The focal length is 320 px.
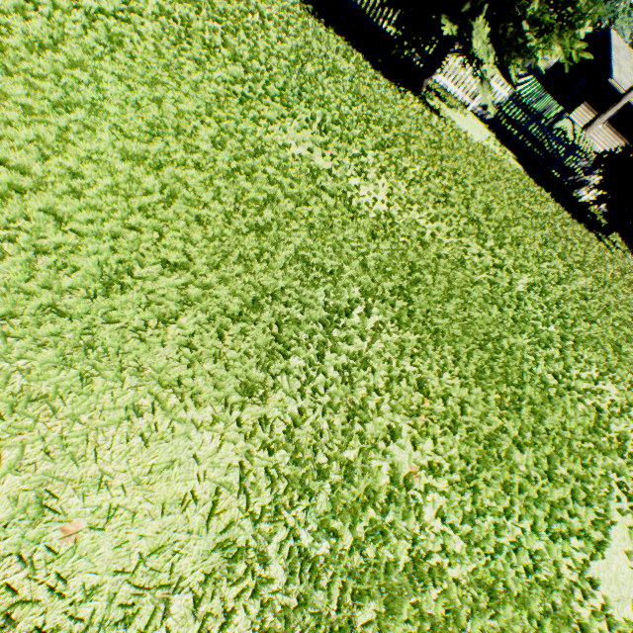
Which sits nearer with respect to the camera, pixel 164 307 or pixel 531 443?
pixel 164 307

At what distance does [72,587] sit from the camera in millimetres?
1481

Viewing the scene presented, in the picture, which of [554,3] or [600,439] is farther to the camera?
[554,3]

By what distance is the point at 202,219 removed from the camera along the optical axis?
3.03m

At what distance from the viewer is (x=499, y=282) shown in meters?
5.50

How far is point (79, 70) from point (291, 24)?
6095 millimetres

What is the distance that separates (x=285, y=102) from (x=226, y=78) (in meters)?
0.95

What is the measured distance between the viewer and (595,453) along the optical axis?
4.06m

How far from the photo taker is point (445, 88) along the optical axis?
12.5 meters

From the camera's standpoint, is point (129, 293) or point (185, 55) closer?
point (129, 293)

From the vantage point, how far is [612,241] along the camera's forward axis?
13.1m

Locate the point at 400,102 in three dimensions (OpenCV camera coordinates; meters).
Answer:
(2.20, -5.62, 8.31)

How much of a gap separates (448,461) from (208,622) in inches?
86.4

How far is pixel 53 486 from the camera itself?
1.62 meters

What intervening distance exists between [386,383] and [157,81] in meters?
4.22

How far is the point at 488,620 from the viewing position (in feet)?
7.77

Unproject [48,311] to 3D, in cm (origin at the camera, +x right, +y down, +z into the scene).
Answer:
(-171, -3, 202)

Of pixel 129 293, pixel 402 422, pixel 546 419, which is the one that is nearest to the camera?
pixel 129 293

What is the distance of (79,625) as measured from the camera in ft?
4.71

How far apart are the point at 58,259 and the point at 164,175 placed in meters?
1.31

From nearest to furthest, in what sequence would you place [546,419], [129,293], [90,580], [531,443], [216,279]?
[90,580], [129,293], [216,279], [531,443], [546,419]

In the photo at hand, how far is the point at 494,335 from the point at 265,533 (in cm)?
395

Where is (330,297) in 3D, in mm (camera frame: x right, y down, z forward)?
(150, -201, 3307)
